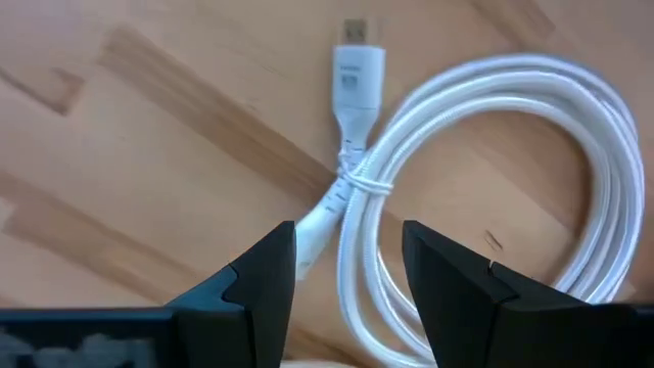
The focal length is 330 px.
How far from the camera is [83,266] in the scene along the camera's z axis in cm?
14.7

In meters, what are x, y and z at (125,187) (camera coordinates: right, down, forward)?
(-0.084, 0.002, 0.138)

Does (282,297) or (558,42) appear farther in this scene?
(558,42)

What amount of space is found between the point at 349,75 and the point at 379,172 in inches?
1.51

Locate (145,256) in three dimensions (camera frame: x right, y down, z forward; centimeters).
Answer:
(-8.0, 3.3, 14.8)

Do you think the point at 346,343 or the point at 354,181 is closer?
the point at 354,181

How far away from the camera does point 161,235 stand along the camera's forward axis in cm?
14.6

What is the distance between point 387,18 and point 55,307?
192 millimetres

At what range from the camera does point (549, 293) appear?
64mm

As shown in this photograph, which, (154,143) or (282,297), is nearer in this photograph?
(282,297)

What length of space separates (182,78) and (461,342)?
0.415ft

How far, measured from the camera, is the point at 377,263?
0.471 ft

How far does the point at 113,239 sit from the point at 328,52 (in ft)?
0.40

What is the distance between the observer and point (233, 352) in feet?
0.17

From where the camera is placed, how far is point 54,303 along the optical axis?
0.15m

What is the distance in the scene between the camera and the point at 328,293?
161 mm

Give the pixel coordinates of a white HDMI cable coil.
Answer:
(491, 122)

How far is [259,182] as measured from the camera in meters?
0.14
